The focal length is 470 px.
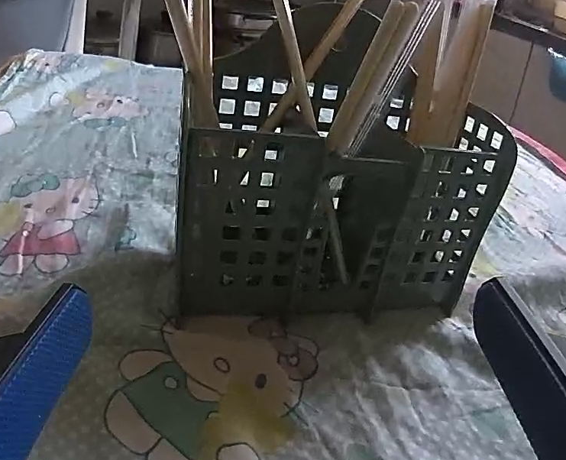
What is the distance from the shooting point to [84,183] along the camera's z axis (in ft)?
1.086

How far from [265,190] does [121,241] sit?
112 millimetres

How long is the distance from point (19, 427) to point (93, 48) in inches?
39.08

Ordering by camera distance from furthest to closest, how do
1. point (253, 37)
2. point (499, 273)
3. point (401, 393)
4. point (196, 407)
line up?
point (253, 37) > point (499, 273) > point (401, 393) > point (196, 407)

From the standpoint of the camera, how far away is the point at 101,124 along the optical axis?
428 millimetres

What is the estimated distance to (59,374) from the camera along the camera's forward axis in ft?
0.305

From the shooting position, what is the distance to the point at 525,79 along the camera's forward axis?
135.2 cm

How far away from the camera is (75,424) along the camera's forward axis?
17.1cm

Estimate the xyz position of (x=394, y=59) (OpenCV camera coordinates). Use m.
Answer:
(0.042, -0.062, 0.162)

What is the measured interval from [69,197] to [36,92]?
0.205 m

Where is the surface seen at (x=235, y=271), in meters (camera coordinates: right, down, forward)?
(-0.023, 0.021, 0.233)

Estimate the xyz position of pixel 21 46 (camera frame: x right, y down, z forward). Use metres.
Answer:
(-0.413, -0.274, 0.615)

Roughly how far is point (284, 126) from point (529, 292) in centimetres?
20.9

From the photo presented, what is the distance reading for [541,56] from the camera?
128.9cm

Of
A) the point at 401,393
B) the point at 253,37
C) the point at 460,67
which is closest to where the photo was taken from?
the point at 401,393

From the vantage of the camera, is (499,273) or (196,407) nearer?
(196,407)

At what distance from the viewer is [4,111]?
1.256ft

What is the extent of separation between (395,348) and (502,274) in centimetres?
12.3

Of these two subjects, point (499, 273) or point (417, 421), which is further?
point (499, 273)

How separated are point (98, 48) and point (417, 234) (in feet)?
2.961

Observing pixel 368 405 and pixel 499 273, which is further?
pixel 499 273

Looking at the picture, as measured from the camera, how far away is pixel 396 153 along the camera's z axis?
0.233 m

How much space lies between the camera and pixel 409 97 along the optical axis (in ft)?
0.910
